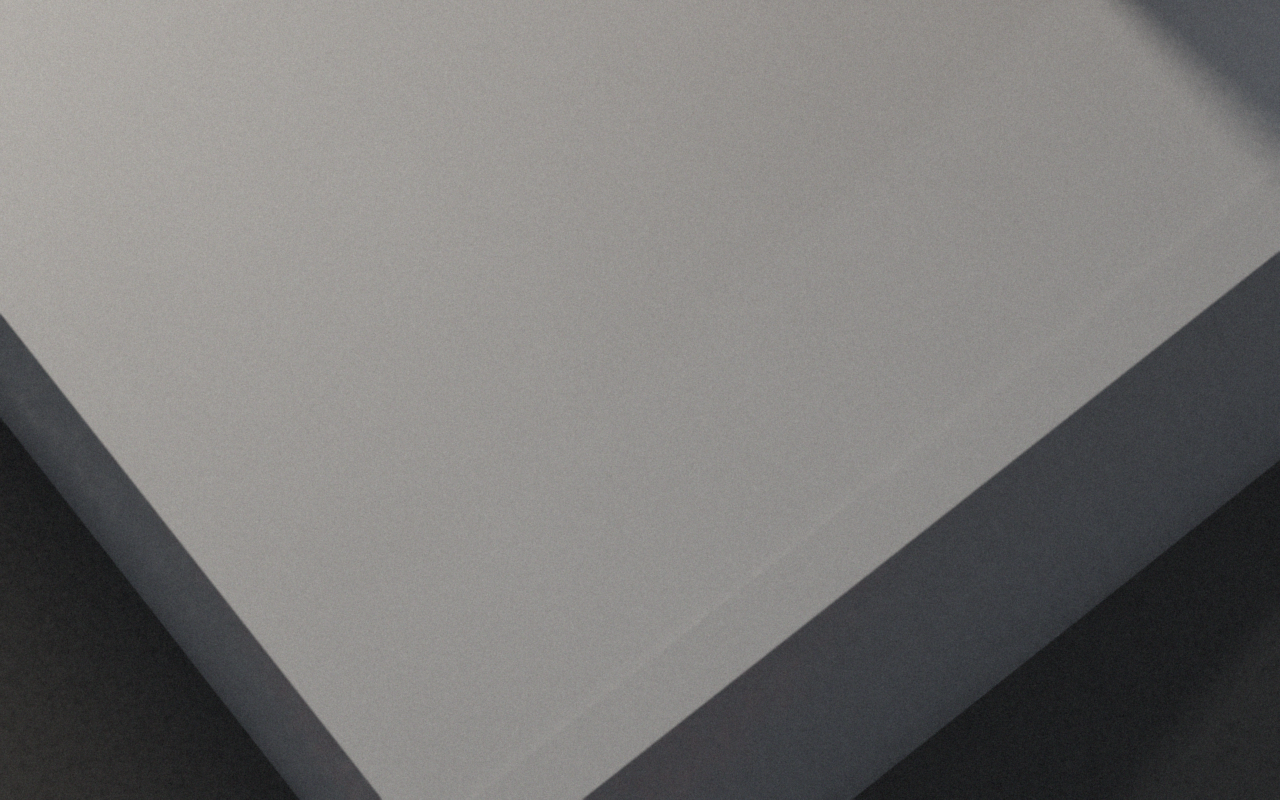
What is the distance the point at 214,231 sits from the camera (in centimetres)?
64.2

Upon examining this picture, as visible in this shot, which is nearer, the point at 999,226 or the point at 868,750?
the point at 999,226

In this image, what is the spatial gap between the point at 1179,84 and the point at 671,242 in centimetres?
6.8

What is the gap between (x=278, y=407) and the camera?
2.091 ft

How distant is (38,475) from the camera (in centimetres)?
94.5

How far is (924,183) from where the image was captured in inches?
25.33

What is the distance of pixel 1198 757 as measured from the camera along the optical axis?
0.935 meters

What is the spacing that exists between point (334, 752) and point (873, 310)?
0.298 feet

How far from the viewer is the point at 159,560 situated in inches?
29.03

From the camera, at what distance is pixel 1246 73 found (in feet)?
2.121

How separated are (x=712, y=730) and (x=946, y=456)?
54 millimetres

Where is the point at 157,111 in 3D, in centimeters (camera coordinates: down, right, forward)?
(-3.7, -6.1, 64.5)

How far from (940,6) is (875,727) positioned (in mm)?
213

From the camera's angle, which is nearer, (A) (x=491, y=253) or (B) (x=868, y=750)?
(A) (x=491, y=253)

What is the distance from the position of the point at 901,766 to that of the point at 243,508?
32.0 centimetres

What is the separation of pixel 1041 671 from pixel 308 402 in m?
0.326

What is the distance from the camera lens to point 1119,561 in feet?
2.920

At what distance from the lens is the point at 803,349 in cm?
63.9

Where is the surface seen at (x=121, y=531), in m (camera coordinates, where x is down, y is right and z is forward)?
(0.021, -0.081, 0.795)

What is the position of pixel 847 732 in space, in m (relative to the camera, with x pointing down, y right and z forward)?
(0.053, 0.033, 0.806)

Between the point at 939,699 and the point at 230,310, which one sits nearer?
the point at 230,310
